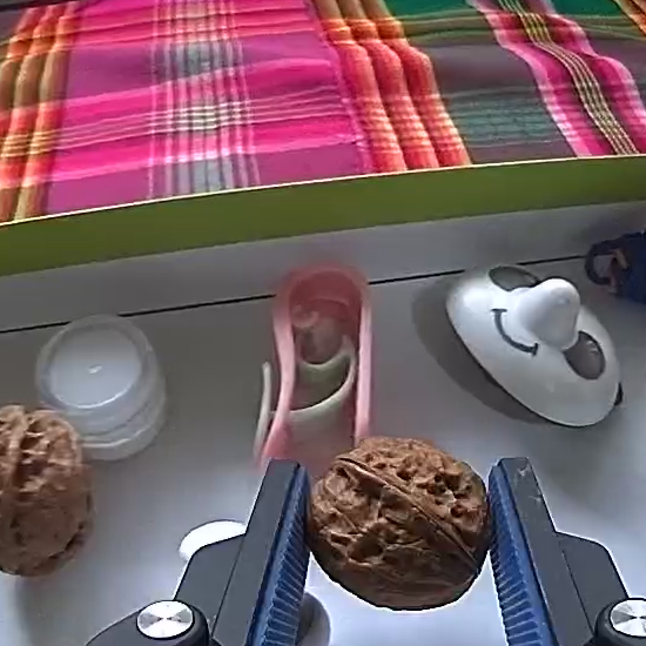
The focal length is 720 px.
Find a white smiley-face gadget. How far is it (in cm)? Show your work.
Pixel: (531, 344)
Edges: (486, 270), (596, 424)
Span in pixels = √((596 − 486)² + (424 − 270)²) = 189 px
Real span ≈ 4.1 cm
Depth = focal length × real span ÷ span in pixels = 720 × 4.1 ÷ 189 = 15.6 cm
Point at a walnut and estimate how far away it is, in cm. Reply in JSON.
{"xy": [19, 484], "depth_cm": 11.2}
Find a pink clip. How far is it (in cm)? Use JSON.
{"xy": [321, 357], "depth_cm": 15.0}
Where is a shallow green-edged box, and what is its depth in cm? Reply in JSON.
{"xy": [161, 221], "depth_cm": 15.1}
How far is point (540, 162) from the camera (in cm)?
16.5
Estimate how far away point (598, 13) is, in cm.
30.0
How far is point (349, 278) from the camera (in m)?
0.159
